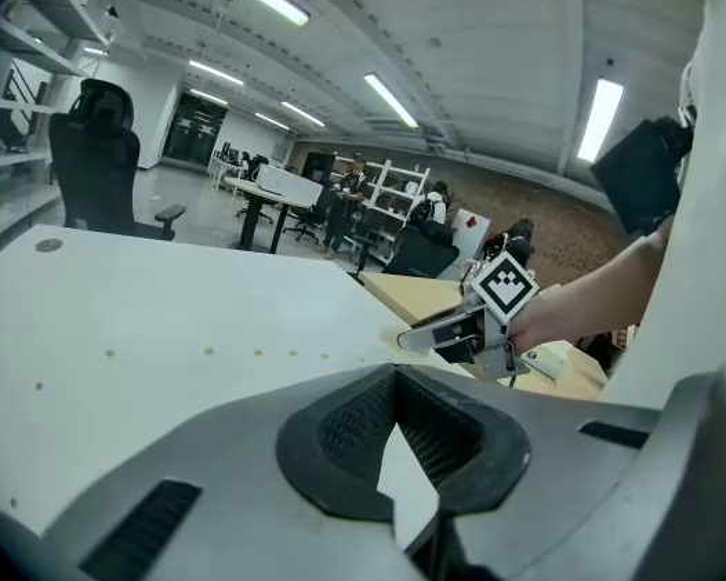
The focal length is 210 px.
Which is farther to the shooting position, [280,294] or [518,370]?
[280,294]

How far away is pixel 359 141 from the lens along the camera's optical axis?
4.410 meters

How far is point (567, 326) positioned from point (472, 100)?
10.444 ft

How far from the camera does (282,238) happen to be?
3153 mm

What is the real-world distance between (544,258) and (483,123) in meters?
2.263

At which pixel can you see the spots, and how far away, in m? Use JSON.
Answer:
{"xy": [207, 352], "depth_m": 0.224}

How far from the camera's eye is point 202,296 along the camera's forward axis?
0.299 metres

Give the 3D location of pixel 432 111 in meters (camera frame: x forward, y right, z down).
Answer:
(2.296, 0.965, -2.633)

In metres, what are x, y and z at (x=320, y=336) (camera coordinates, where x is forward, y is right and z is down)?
(0.341, -0.069, 0.074)

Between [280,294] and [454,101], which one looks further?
[454,101]

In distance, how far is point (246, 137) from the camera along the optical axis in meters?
4.160

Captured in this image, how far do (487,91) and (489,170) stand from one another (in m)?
1.580

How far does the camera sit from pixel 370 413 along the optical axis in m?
0.087

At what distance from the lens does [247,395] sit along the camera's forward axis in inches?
8.02

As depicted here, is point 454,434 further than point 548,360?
No

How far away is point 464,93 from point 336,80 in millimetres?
2241

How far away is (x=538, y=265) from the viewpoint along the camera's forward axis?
2.496 meters

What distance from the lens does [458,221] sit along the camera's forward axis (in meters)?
2.875
